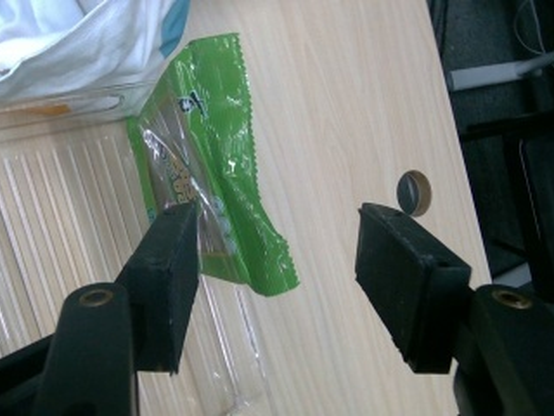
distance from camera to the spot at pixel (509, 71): 1378mm
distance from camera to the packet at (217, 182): 163mm
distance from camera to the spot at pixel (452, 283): 75mm
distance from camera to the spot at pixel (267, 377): 324mm
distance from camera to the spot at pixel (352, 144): 370mm
